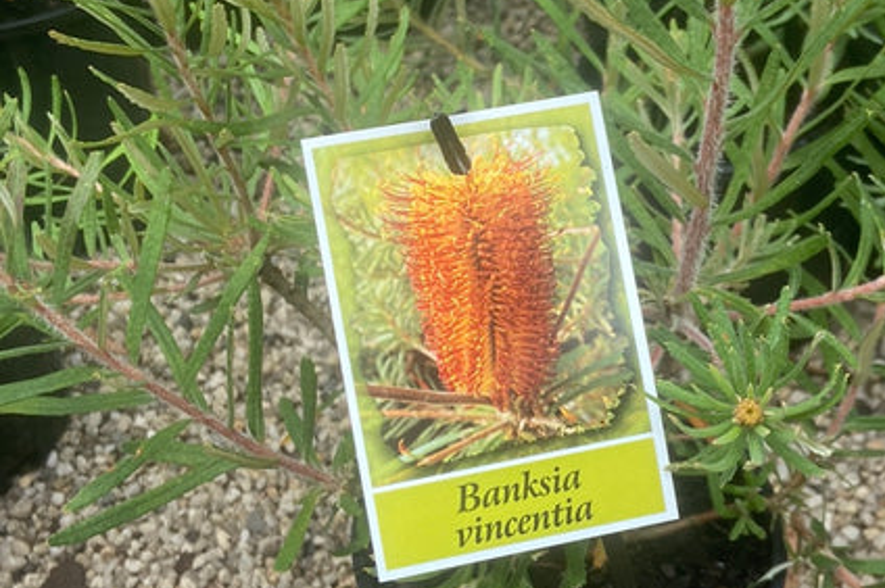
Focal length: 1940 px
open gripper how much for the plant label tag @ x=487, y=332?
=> 87 mm
